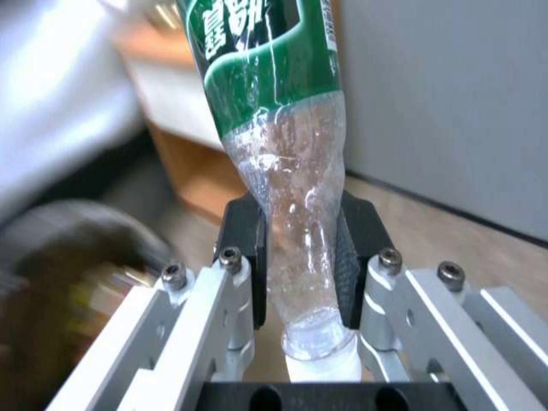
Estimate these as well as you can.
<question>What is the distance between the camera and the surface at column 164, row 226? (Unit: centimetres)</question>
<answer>From the lens, the surface at column 164, row 226 is about 81 centimetres away.</answer>
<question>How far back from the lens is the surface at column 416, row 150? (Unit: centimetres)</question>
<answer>Measured from the camera, the surface at column 416, row 150 is 69 centimetres away.</answer>
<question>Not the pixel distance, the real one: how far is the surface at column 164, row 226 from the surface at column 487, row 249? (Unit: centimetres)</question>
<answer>From the surface at column 164, row 226 to the surface at column 487, row 249 it is 85 centimetres.</answer>
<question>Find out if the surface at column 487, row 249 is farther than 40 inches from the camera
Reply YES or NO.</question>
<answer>NO</answer>
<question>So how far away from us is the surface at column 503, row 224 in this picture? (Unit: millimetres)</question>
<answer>The distance between the lens and the surface at column 503, row 224 is 660 millimetres.</answer>
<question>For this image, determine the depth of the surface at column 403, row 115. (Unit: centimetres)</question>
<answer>Seen from the camera, the surface at column 403, row 115 lies at a depth of 66 centimetres.</answer>
